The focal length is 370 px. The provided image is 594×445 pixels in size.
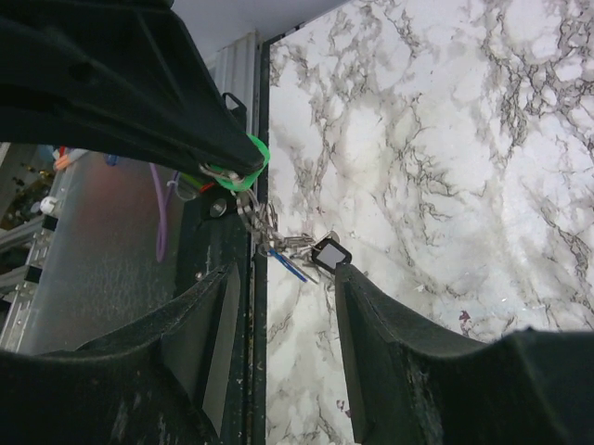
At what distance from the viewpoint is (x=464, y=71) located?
0.419 meters

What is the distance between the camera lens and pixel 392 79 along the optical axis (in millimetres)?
470

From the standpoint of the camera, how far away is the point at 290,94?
563mm

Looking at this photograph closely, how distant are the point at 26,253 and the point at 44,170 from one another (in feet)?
5.315

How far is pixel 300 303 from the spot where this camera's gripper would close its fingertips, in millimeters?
265

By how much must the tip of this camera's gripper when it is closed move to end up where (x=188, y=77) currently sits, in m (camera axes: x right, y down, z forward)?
(-0.046, -0.088, 0.019)

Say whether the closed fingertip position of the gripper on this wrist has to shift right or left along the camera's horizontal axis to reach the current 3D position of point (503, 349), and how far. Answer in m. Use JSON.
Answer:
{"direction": "right", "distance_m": 0.024}

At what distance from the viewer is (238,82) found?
2.113ft

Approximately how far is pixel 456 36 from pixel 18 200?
8.078 ft

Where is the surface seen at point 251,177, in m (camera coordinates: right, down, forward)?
(-0.023, -0.023, 0.173)

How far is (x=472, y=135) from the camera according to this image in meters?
0.383

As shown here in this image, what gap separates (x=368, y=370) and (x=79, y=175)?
90.7 cm

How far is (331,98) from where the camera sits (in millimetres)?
511

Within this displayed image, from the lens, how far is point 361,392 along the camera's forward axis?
0.309ft

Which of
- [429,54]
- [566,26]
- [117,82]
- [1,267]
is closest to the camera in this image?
[117,82]

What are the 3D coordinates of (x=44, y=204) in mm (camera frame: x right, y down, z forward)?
(-568, -46, 798)

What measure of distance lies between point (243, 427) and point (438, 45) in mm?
505

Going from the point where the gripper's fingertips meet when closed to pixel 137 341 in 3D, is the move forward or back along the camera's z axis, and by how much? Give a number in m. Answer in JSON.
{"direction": "back", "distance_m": 0.076}

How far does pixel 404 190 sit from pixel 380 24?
284 millimetres

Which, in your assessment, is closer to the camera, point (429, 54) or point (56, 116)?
point (56, 116)

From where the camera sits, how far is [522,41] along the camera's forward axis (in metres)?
0.398

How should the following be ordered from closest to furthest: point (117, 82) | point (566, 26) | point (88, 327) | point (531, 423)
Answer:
point (531, 423), point (117, 82), point (566, 26), point (88, 327)

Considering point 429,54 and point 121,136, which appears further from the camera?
point 429,54

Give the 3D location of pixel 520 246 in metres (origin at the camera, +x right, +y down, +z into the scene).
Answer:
(0.194, 0.018, 0.318)

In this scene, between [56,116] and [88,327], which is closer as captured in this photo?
[56,116]

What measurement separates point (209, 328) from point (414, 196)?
32.5cm

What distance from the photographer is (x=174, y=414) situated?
0.257 ft
